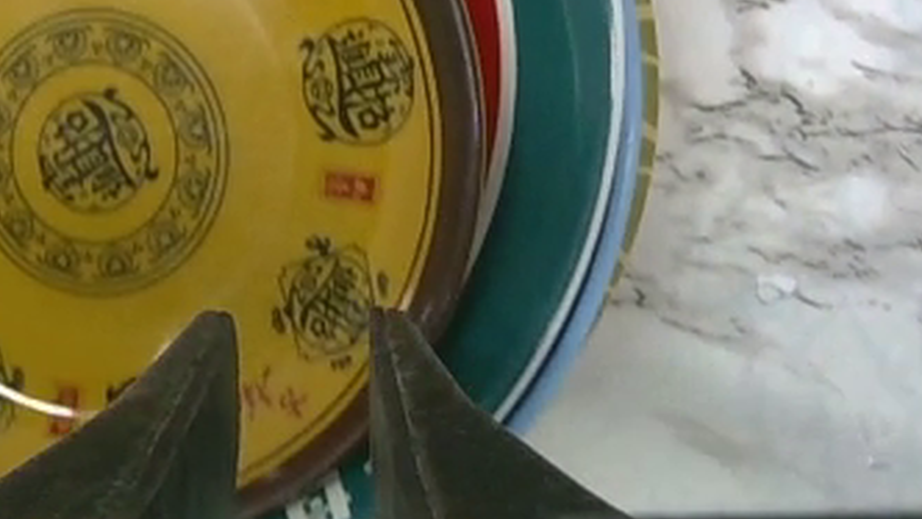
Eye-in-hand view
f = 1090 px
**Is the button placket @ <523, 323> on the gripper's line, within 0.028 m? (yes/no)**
The camera can't see the button placket from here.

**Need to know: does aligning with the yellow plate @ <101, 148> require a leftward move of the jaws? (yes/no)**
Yes.

